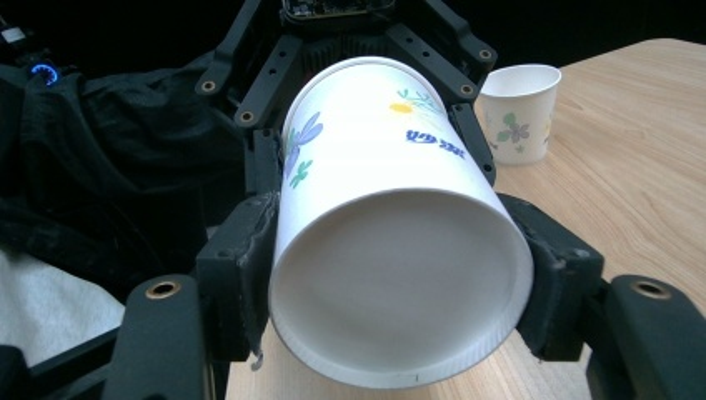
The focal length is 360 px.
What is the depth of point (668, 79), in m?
0.42
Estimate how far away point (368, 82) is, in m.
0.10
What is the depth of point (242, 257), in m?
0.07
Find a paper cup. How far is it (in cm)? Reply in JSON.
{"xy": [400, 284], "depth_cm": 7.2}
